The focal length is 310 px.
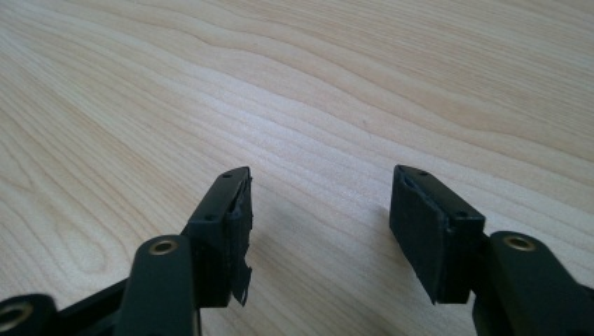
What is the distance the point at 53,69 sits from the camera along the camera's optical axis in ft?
0.543

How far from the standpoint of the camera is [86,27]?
18.2 cm

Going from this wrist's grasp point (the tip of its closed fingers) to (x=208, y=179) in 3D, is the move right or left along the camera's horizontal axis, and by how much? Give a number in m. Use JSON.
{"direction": "left", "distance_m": 0.045}

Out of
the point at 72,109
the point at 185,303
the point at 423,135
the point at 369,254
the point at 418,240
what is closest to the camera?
the point at 185,303

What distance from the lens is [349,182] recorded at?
121mm

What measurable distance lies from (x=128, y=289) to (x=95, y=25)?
19.1cm

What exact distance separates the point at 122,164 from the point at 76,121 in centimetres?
4.0

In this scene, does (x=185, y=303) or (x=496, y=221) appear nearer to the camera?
(x=185, y=303)

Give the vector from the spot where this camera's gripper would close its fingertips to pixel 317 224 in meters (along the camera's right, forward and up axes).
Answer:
(-0.001, 0.001, -0.015)

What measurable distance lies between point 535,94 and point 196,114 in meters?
0.155

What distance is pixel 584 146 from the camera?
122mm

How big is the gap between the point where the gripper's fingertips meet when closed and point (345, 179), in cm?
1.4

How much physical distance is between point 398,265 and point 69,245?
4.81 inches

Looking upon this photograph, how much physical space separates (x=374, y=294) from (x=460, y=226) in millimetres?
47

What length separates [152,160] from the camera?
13.2 centimetres

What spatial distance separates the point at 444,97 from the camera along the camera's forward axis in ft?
0.454

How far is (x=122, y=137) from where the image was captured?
0.139 metres

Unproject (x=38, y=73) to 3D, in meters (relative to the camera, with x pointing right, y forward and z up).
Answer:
(-0.140, 0.165, 0.051)

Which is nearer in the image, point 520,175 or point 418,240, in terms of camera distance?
point 418,240

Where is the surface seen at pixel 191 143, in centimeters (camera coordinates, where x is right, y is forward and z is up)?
(-4.7, 13.5, 1.1)

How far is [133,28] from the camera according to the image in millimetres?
178

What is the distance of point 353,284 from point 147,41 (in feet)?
0.547

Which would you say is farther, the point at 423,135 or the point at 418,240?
the point at 423,135

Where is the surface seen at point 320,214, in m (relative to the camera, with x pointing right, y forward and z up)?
(0.009, 0.115, -0.018)

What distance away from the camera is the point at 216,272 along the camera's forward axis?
0.068 metres

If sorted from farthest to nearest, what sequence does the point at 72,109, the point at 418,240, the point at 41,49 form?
the point at 41,49 → the point at 72,109 → the point at 418,240

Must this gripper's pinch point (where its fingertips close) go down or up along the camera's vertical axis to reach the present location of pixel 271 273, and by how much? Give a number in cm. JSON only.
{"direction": "down", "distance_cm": 3.0}
